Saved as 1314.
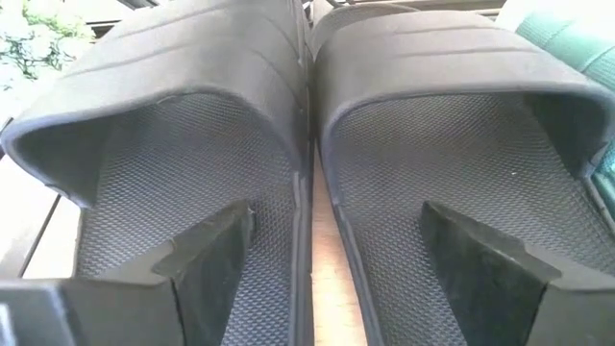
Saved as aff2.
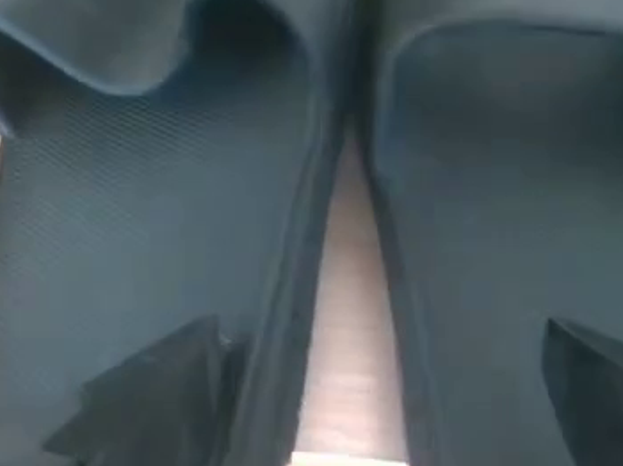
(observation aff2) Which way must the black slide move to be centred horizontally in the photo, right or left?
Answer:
left
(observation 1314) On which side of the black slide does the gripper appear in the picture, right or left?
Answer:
left
